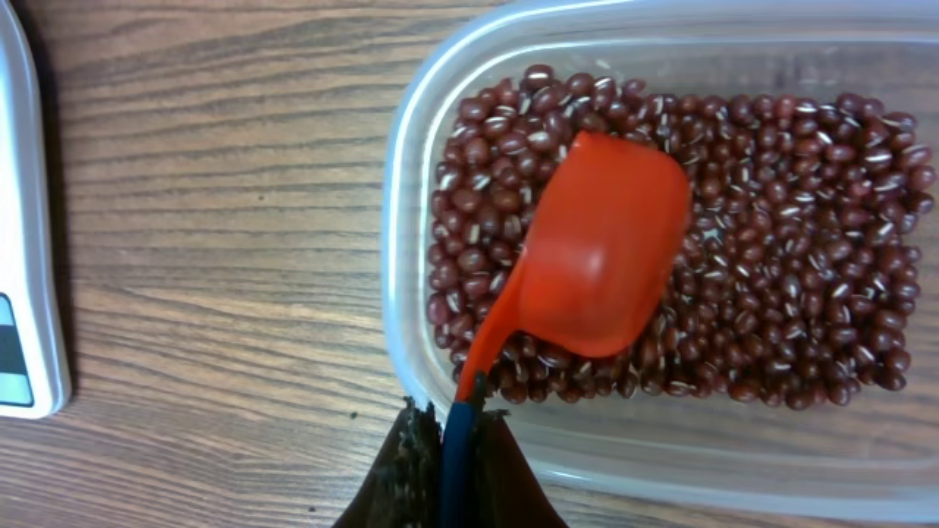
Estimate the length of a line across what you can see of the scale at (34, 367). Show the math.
Actual size ≈ 15.4 cm
Opposite edges: (35, 75), (35, 417)
Size in the image = 417 − 75 = 342 px
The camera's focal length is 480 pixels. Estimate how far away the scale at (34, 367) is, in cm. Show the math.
Depth = focal length × actual size / size in the image = 480 × 15.4 / 342 = 21.6 cm
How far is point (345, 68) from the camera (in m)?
0.192
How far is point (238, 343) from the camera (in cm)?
21.3
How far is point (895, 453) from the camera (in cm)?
17.1
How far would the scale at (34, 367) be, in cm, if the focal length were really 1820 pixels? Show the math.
Depth = focal length × actual size / size in the image = 1820 × 15.4 / 342 = 82.0 cm
